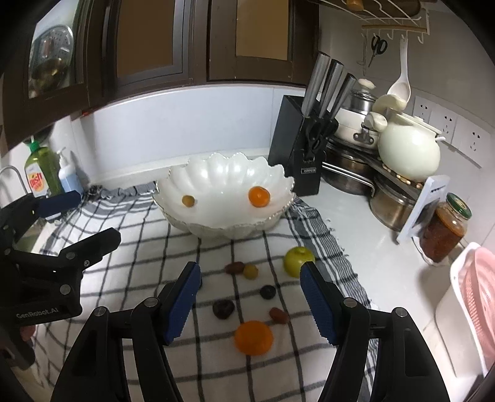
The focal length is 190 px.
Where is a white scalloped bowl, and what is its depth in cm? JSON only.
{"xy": [219, 182], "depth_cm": 47.3}
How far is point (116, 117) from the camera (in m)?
0.362
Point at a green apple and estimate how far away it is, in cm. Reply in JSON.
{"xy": [296, 256], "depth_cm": 26.4}
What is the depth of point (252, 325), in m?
0.191
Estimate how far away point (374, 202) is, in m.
0.402
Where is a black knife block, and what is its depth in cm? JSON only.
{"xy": [289, 148], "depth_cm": 39.6}
